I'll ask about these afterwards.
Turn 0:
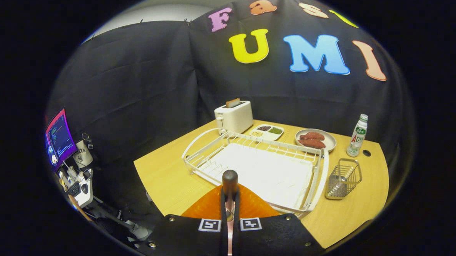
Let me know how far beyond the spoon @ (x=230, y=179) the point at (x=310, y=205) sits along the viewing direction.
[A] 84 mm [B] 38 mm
[B]
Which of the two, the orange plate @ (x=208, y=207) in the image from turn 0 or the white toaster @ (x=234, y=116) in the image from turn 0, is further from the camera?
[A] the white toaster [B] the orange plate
[A]
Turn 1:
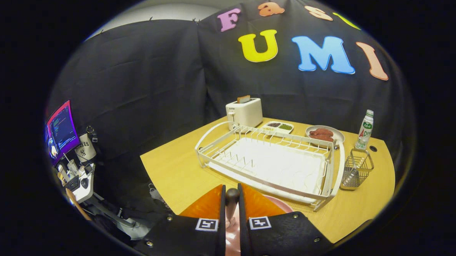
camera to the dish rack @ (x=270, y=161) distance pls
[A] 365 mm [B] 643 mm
[A]
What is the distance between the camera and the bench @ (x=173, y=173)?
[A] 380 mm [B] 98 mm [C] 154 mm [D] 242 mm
[A]
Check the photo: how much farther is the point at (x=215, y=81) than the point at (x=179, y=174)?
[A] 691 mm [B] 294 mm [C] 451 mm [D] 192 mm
[A]
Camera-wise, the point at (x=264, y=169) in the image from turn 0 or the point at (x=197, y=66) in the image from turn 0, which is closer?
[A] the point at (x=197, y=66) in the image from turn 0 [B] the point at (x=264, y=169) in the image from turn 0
[B]
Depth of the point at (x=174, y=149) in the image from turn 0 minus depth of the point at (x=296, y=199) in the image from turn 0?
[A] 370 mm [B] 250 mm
[A]
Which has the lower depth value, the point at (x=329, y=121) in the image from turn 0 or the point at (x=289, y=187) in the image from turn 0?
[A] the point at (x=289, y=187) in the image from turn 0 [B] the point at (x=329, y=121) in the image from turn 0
[A]
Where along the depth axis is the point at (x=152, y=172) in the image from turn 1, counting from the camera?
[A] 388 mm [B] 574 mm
[A]
